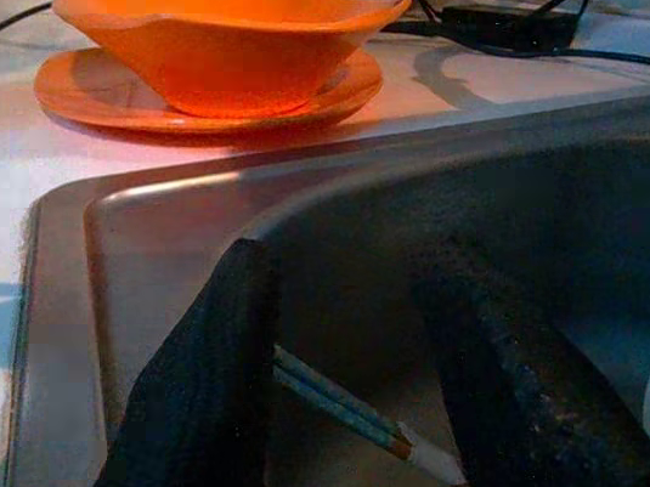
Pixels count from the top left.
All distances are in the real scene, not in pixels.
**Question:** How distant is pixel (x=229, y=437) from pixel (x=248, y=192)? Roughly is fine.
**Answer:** 15 centimeters

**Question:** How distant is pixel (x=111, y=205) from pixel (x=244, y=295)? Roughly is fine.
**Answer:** 12 centimeters

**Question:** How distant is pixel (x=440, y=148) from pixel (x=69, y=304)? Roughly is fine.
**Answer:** 19 centimeters

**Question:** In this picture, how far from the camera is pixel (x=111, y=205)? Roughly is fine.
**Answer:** 19 centimeters

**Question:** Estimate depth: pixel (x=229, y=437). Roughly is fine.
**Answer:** 6 centimeters

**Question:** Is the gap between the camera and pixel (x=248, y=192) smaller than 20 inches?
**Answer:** yep

